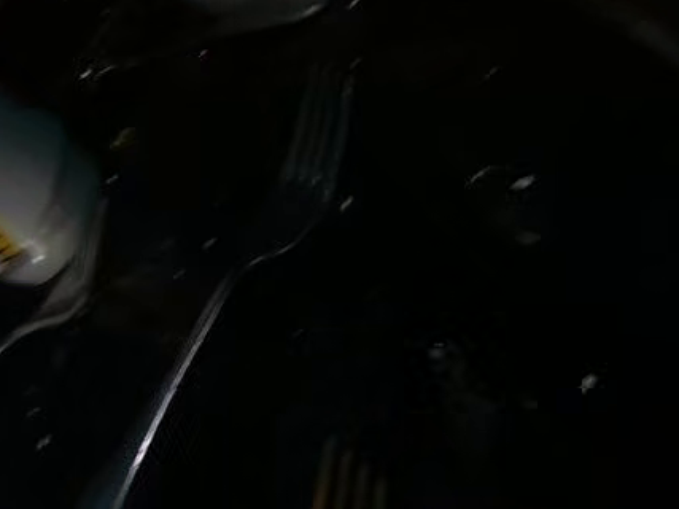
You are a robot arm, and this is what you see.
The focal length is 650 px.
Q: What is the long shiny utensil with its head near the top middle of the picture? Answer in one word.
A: Fork
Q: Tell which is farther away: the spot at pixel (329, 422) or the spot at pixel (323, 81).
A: Probably the spot at pixel (323, 81).
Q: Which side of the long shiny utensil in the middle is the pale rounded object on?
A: On its left
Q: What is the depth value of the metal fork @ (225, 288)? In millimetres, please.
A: Approximately 201 mm.
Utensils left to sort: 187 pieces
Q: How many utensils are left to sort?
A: 187 pieces
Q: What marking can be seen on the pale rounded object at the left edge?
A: It has a yellow patch with dark marks on it.
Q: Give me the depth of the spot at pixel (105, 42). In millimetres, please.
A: About 323 mm from the camera.
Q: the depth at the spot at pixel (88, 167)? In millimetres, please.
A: The depth is 288 mm.
